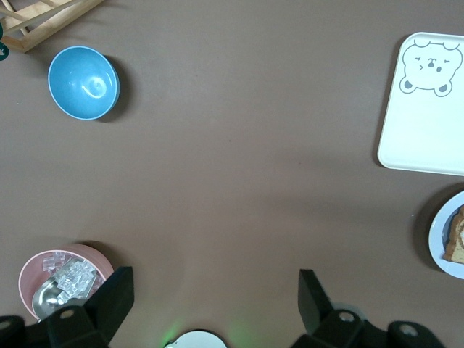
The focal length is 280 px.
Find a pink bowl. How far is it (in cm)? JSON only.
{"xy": [32, 277], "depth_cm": 62.8}
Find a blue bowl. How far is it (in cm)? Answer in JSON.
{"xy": [83, 77], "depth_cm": 56.8}
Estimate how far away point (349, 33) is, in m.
0.55
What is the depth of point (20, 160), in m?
0.62
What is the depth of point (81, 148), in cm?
61.5
